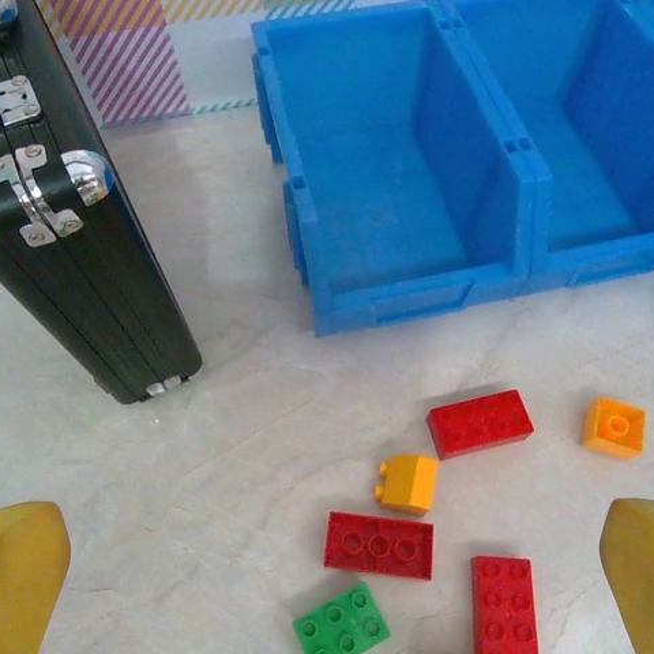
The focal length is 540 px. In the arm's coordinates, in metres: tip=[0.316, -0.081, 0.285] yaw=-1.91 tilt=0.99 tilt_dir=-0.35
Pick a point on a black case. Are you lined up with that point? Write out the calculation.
Black case: pixel (64, 259)
Where the gripper would land if lowered straight down: (327, 612)
Offset right in the picture ~ -0.114 m
Offset up in the picture ~ 0.128 m
Picture right, in the arm's axes = (cos(yaw), sin(yaw)) = (cos(-1.91), sin(-1.91)) = (-0.333, -0.943)
Picture up, in the arm's axes = (-sin(yaw), cos(yaw)) = (0.943, -0.333)
Move = offset right * picture right + offset up * picture up = -0.114 * (-0.333, -0.943) + 0.128 * (0.943, -0.333) = (0.159, 0.065) m
Goal = tip + move = (0.316, -0.081) + (0.159, 0.065) = (0.475, -0.016) m
Distance to move = sqrt(0.159**2 + 0.065**2) = 0.172 m
Lined up (within 0.02 m)? 0.172 >= 0.02, so no
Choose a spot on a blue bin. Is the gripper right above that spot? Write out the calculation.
Blue bin: pixel (405, 293)
Where the gripper would land if lowered straight down: (327, 612)
Offset right in the picture ~ 0.054 m
Offset up in the picture ~ 0.190 m
Picture right, in the arm's axes = (cos(yaw), sin(yaw)) = (cos(-1.91), sin(-1.91)) = (-0.333, -0.943)
Picture up, in the arm's axes = (-sin(yaw), cos(yaw)) = (0.943, -0.333)
Move = offset right * picture right + offset up * picture up = 0.054 * (-0.333, -0.943) + 0.190 * (0.943, -0.333) = (0.161, -0.114) m
Goal = tip + move = (0.316, -0.081) + (0.161, -0.114) = (0.477, -0.195) m
Distance to move = sqrt(0.161**2 + (-0.114)**2) = 0.197 m
Lined up (within 0.02 m)? 0.197 >= 0.02, so no
